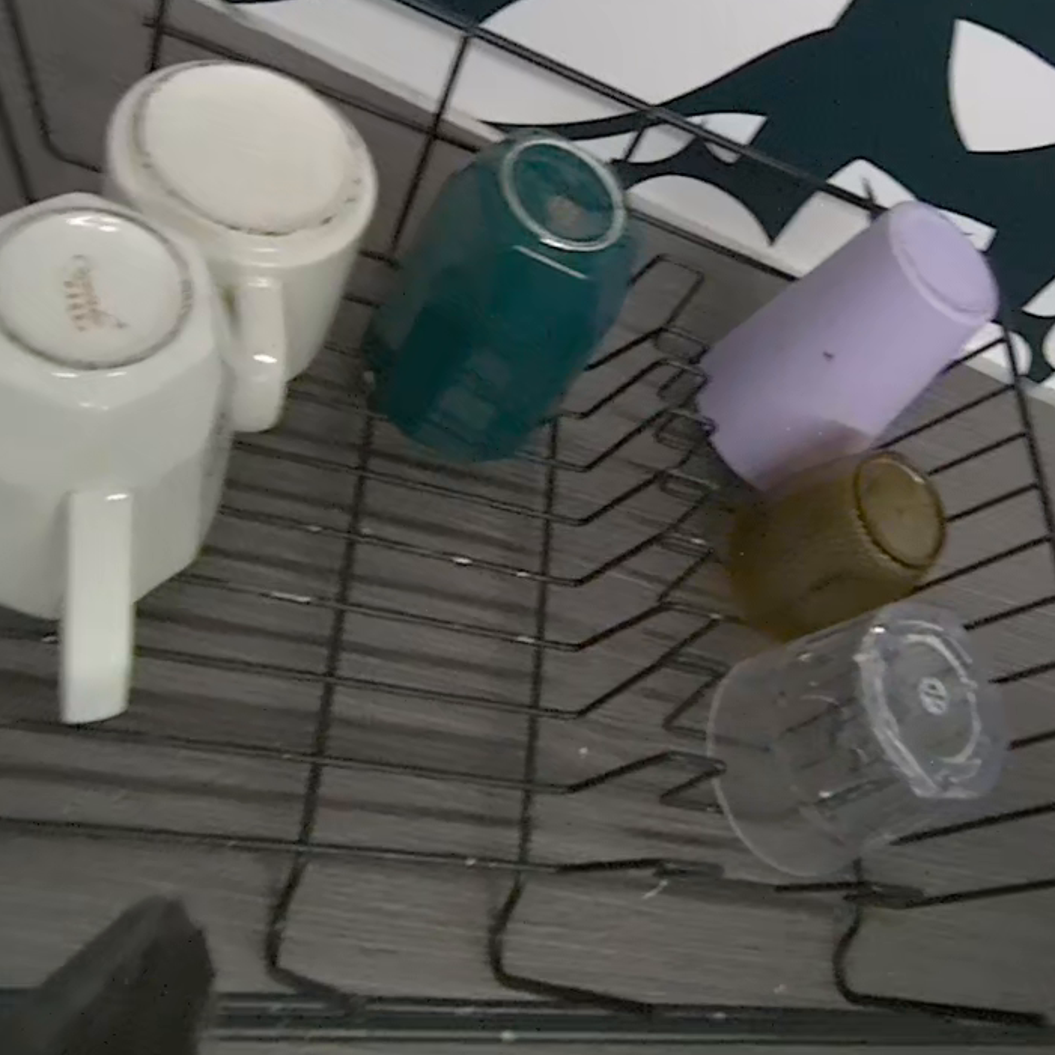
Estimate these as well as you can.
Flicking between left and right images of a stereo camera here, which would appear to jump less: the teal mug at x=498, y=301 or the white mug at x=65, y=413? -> The teal mug.
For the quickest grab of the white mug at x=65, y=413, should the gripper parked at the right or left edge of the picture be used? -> Left.
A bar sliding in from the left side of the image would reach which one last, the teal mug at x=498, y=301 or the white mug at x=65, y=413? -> The teal mug.
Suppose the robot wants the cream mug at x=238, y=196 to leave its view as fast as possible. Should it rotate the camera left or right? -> Right.
